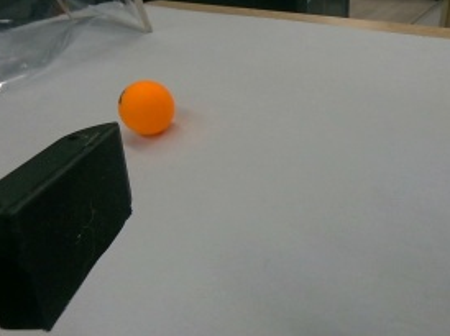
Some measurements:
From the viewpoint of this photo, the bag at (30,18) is 378 millimetres away.
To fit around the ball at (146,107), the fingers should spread 38 millimetres.
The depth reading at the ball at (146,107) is 253 millimetres.
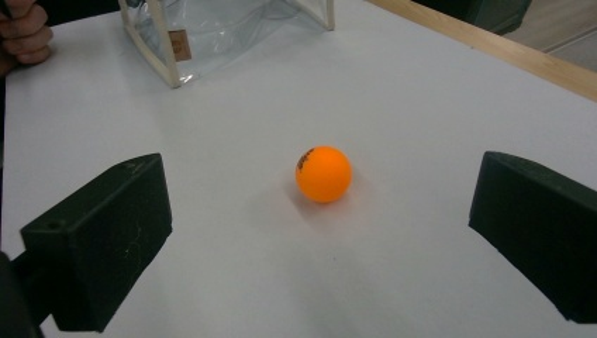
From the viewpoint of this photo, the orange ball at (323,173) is 205 millimetres away.
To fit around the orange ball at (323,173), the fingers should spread 38 millimetres.
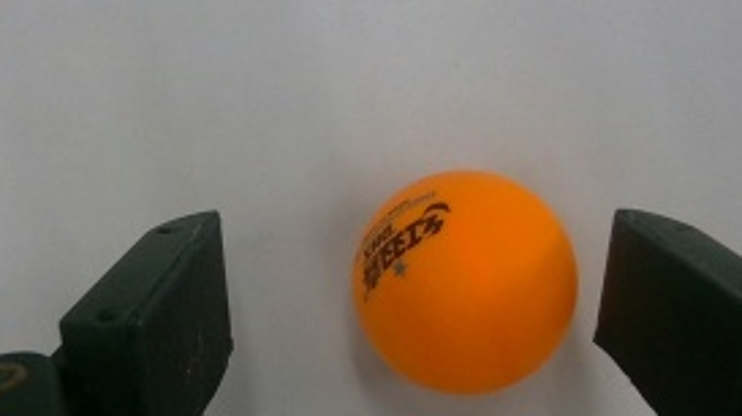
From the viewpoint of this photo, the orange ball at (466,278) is 92 millimetres away.
